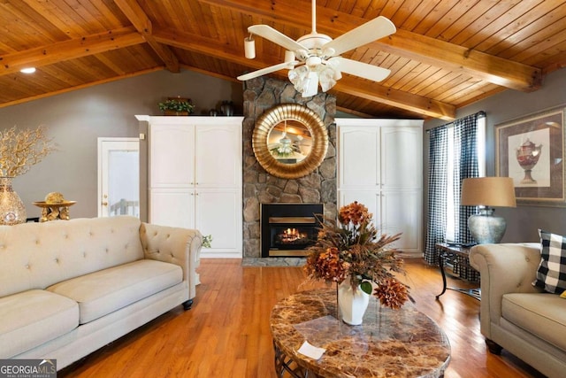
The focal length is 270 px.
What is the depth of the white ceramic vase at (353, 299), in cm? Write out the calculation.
Edge pixels: (349, 279), (349, 325)
Real span ~ 25.4 cm
Span in the image = 325 - 279 = 46 px
Depth = focal length * real span / span in the image = 270 * 25.4 / 46 = 149.1 cm
